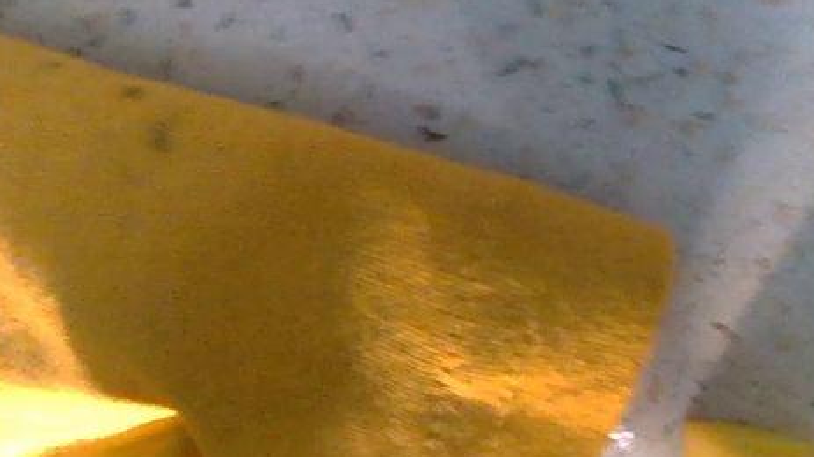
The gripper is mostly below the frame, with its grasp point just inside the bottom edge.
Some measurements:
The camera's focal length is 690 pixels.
Input: Quick sanity check: is the yellow cloth at (401, 327) closer than 0.97 centimetres to the end effector tips?
1. No
2. Yes
Output: 1. No
